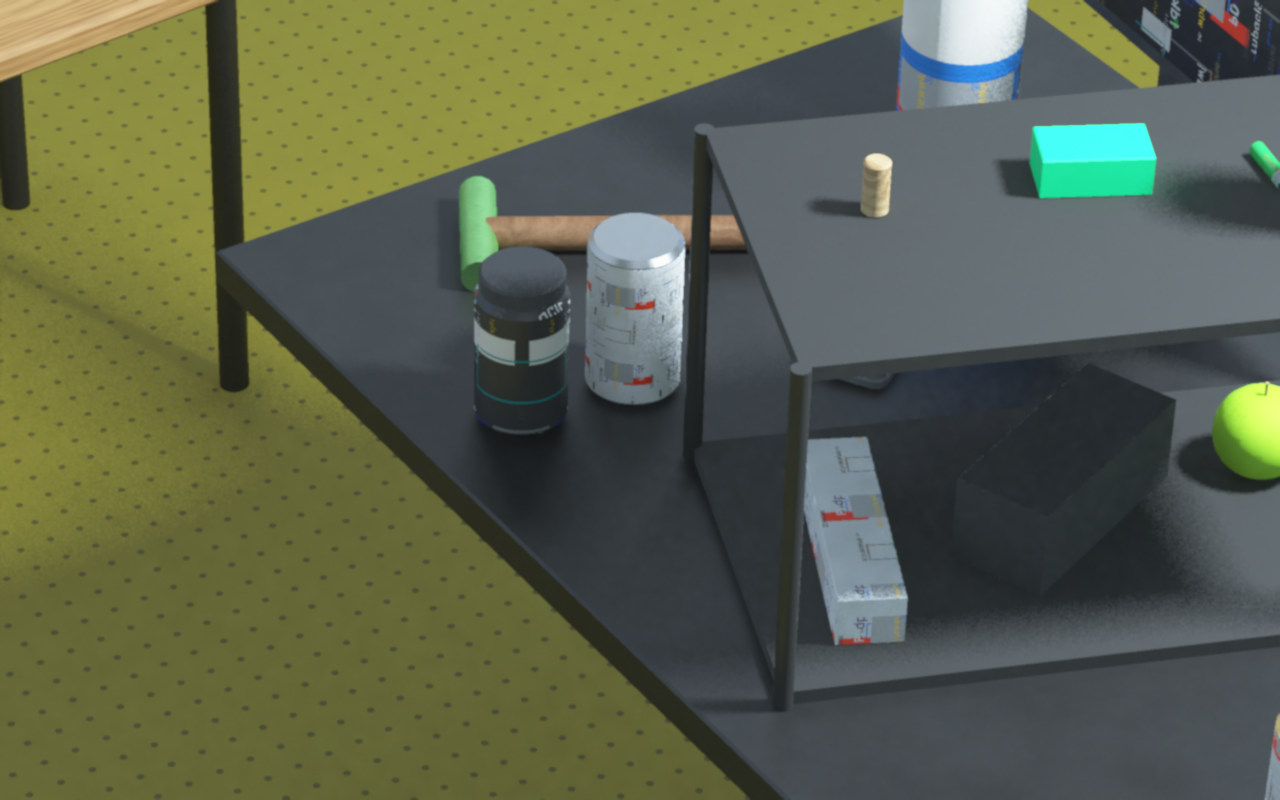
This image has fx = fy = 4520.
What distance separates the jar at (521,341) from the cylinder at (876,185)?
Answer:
The real-world distance between the jar at (521,341) and the cylinder at (876,185) is approximately 0.32 meters.
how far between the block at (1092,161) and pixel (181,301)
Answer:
The distance from the block at (1092,161) to pixel (181,301) is 1.66 meters.
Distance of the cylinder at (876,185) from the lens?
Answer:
From the viewpoint of this photo, the cylinder at (876,185) is 2.83 meters away.
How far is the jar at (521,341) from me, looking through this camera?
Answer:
Measured from the camera, the jar at (521,341) is 3.04 meters away.
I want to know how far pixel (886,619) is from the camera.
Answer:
Along the camera's viewing axis, pixel (886,619) is 2.90 meters out.
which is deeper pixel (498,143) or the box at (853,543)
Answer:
Seen from the camera, of pixel (498,143) and the box at (853,543) the further one is pixel (498,143).
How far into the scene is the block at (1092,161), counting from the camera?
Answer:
The estimated depth of the block at (1092,161) from the camera is 2.86 meters.
